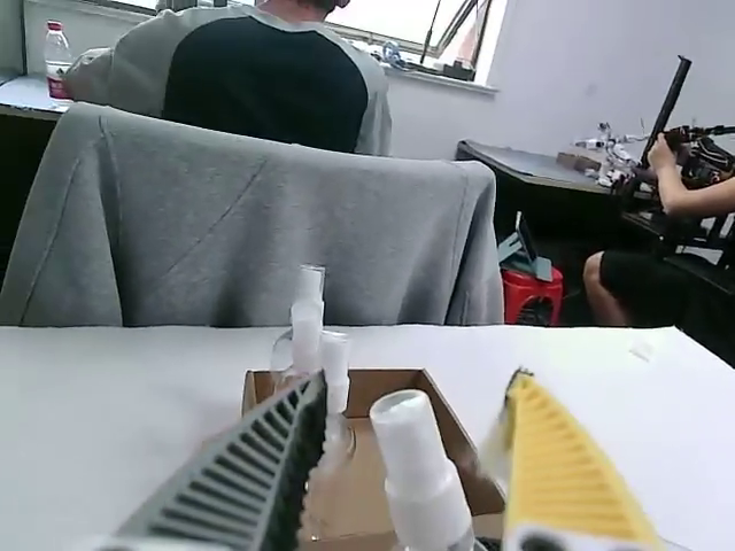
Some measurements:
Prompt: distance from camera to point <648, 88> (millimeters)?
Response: roughly 2626 mm

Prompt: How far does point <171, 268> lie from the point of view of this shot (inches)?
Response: roughly 20.9 in

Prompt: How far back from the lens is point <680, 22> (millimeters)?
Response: roughly 2526 mm

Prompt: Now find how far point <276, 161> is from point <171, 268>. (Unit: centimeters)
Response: roughly 15.5 cm

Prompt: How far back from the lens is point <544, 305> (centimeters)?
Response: roughly 170.2 cm

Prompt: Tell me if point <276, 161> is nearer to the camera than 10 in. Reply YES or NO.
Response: NO

